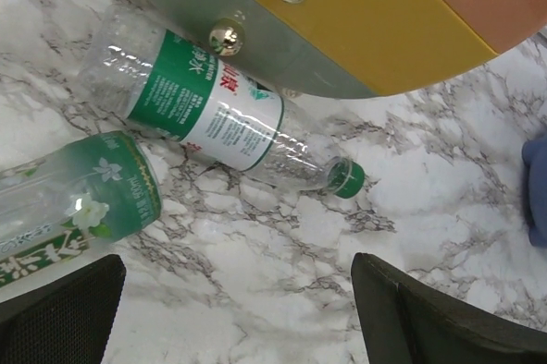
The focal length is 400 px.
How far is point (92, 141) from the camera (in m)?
0.229
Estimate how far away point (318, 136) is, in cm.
30.5
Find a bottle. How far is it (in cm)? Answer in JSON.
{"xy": [153, 79], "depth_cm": 23.6}
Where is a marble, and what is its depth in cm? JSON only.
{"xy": [234, 354], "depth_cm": 32.7}
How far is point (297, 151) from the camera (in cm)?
29.0
